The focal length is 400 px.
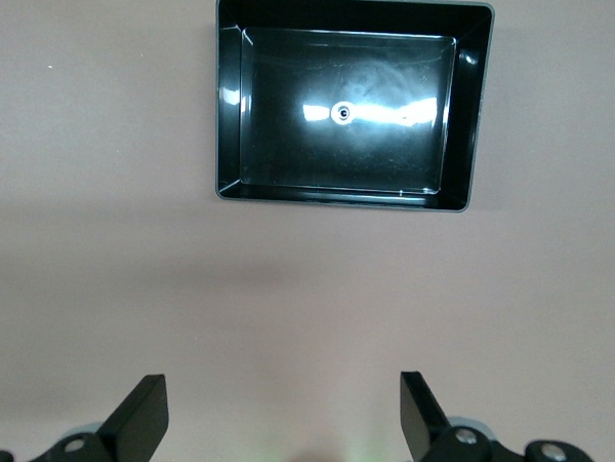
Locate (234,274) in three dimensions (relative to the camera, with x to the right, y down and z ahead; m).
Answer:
(-0.117, 0.070, 0.637)

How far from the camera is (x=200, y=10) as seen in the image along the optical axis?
563 mm

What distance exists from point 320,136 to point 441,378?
44.1cm

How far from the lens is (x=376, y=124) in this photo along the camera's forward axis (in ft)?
1.91

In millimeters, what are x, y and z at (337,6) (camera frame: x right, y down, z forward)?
(38, -279, 493)

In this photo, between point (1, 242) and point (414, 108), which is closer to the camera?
point (414, 108)

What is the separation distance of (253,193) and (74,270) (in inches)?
13.30

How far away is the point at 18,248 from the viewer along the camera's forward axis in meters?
0.65

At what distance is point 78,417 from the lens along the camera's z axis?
708 millimetres

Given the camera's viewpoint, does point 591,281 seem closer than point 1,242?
Yes

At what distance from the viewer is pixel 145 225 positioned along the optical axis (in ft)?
2.06

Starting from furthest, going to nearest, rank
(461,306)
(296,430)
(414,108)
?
(296,430) > (461,306) > (414,108)

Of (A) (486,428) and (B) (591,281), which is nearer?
(B) (591,281)

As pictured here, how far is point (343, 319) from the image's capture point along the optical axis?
64.2 cm

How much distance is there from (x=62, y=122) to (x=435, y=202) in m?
0.57

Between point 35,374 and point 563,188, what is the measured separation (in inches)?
36.38

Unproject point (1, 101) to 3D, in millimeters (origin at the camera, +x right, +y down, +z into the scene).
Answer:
(-464, -197, 602)

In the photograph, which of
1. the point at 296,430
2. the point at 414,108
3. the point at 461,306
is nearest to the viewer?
the point at 414,108

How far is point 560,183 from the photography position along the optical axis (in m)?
0.58

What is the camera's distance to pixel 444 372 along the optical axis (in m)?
0.65

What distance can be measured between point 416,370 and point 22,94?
753mm

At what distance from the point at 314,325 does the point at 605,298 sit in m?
0.46

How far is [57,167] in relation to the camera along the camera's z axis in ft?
2.03
